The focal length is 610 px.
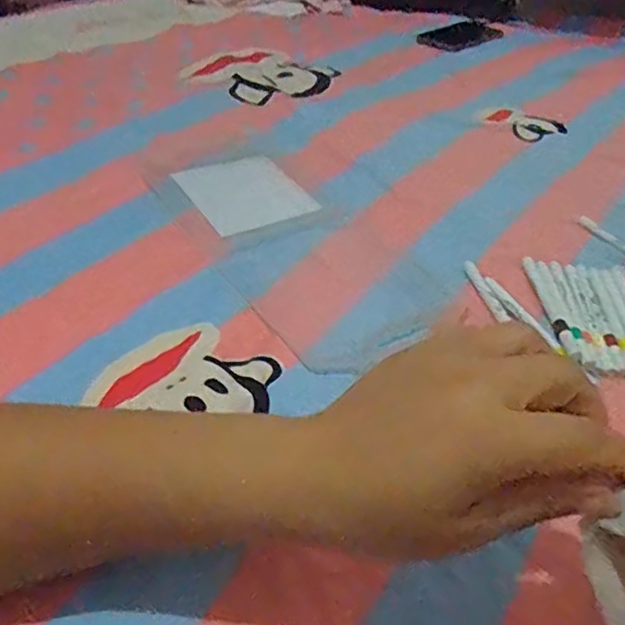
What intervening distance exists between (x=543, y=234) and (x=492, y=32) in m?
0.640

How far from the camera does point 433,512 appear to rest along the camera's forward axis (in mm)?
216

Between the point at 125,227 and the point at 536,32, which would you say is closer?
the point at 125,227

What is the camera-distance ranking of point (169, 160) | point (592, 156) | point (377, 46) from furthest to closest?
point (377, 46) → point (592, 156) → point (169, 160)

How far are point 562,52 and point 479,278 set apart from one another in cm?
71.7

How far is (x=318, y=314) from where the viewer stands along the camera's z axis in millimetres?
474

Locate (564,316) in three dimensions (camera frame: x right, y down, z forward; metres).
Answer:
(0.186, 0.003, 0.449)

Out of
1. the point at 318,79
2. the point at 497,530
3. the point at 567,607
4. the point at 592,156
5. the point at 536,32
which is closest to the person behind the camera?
the point at 497,530

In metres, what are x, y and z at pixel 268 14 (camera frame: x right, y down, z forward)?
(-0.071, -0.480, 0.985)

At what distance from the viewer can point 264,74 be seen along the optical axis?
80.7 cm

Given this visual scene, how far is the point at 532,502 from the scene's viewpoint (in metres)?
0.218

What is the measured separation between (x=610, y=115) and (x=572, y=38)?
0.352 m

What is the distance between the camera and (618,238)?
539 mm

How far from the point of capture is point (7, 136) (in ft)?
1.999

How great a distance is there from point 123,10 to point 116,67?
0.243m

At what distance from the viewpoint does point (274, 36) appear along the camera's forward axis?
2.982 feet

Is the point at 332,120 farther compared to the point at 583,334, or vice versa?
the point at 332,120

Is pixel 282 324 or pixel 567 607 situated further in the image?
pixel 282 324

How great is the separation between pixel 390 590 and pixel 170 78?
0.669 m

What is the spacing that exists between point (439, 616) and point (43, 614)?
0.175 metres

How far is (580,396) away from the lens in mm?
231

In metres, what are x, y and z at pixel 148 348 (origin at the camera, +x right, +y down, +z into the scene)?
(-0.104, 0.023, 0.388)

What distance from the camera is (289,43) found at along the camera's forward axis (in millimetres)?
895
